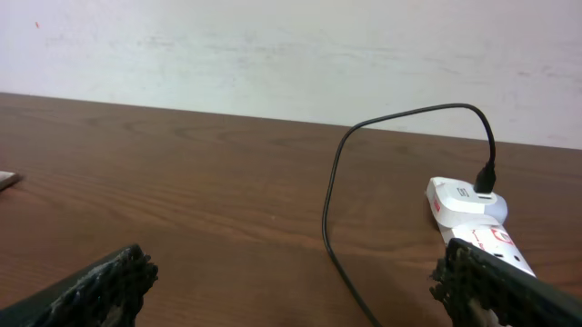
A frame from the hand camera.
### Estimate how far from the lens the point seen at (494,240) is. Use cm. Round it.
Around 29 centimeters.

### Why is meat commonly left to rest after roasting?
Resting helps the meat retain its juices when it is carved.

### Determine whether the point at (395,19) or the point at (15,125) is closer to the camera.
The point at (395,19).

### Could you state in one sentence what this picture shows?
The picture shows a gripper's view of a wooden surface on which a white device has a black cable plugged into it.

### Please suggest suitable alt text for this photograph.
Black cable plugged into a white device on a wooden surface

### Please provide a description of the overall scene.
A brown wooden surface stands against a plain pale wall. On the right side, a white device with a black cable plugged into it rests on the surface, and the cable arches up and runs down toward the bottom of the picture. Dark gripper fingers are visible in the lower corners, and part of a light-coloured object appears at the left edge.

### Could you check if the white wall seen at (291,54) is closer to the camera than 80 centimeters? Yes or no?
Yes.

